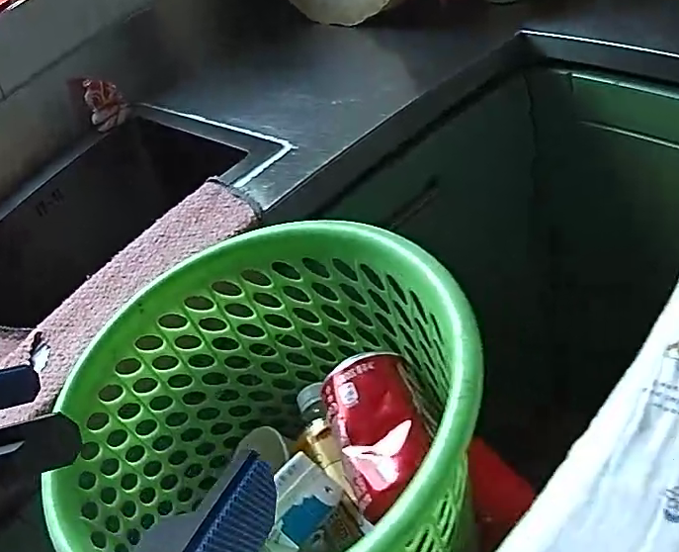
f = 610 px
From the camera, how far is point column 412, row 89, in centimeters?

58.1 centimeters.

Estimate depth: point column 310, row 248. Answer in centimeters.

40.5 centimeters.

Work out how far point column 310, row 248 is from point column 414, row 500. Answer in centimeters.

20.9 centimeters.

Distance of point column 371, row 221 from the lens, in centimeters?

58.1 centimeters.

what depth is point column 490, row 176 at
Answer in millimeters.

676 millimeters.

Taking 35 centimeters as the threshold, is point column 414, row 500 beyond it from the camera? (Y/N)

N.

